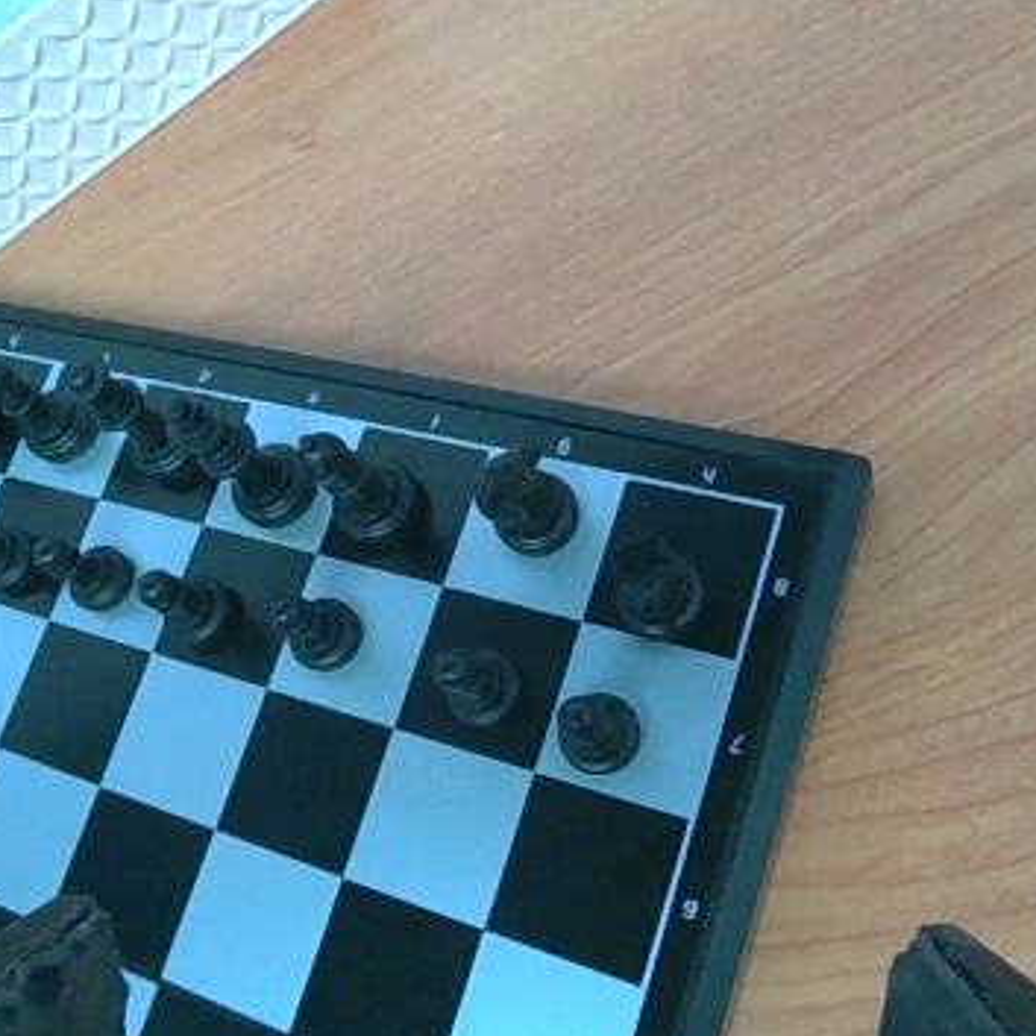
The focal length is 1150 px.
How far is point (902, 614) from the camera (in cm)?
23.0
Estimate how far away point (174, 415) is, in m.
0.224
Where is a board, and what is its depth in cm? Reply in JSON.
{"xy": [429, 958], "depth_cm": 22.1}
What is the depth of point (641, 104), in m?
0.287
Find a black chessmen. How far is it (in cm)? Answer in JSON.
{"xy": [529, 503], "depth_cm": 22.6}
